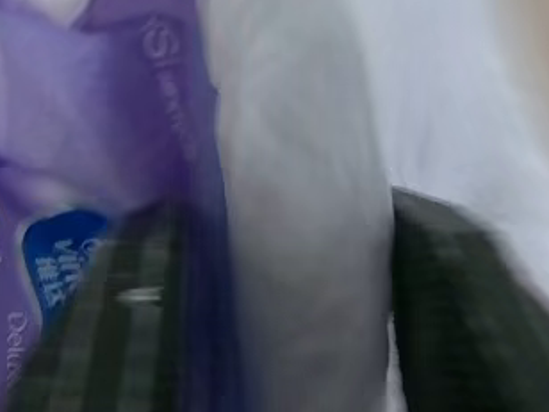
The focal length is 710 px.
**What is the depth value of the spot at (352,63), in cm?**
9.0 centimeters

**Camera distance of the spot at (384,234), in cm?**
8.6 centimeters

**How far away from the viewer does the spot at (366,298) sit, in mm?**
86 millimeters

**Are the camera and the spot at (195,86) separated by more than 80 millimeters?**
Yes

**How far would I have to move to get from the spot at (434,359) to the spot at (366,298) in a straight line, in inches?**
0.5 inches

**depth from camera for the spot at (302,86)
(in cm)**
8.8 centimeters

